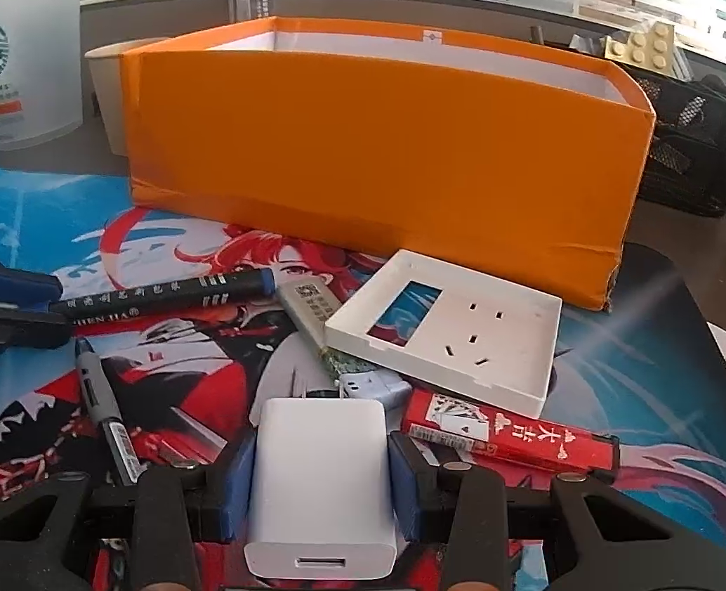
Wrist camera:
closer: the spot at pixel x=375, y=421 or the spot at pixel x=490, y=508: the spot at pixel x=490, y=508
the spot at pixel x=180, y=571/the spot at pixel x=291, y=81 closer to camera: the spot at pixel x=180, y=571
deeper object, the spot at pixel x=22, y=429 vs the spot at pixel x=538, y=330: the spot at pixel x=538, y=330
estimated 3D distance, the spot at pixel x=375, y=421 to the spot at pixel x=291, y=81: 175 mm
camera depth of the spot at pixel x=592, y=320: 241 mm
